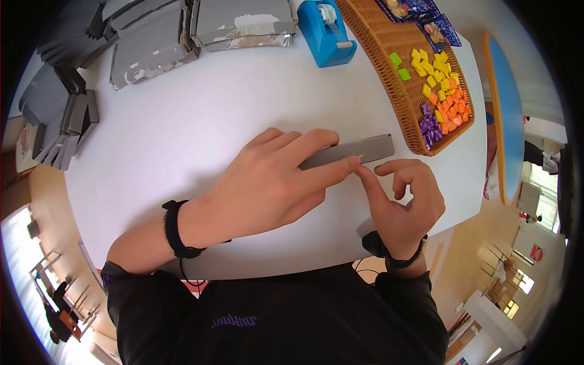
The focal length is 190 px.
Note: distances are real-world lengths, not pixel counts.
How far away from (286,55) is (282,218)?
8.87 inches

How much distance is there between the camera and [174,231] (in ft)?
0.582

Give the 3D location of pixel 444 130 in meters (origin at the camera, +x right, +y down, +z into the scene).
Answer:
(0.314, -0.119, 0.259)

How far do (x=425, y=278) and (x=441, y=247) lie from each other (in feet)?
6.233

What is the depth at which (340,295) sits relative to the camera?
28.1 cm

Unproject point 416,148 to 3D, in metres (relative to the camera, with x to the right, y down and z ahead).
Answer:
(0.224, -0.072, 0.260)

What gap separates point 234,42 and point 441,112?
38.8cm

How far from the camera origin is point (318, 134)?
160 mm

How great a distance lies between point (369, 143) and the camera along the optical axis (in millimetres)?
183

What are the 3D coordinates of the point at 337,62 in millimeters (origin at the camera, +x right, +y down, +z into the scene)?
(75, -187, 221)

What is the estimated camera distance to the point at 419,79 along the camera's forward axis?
0.790 feet

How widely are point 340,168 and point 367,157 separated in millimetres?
52

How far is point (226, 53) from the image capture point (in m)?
0.209

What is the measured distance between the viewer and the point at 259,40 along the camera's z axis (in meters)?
0.192

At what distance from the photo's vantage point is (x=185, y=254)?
19.2 cm

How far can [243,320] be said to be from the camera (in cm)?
20.4
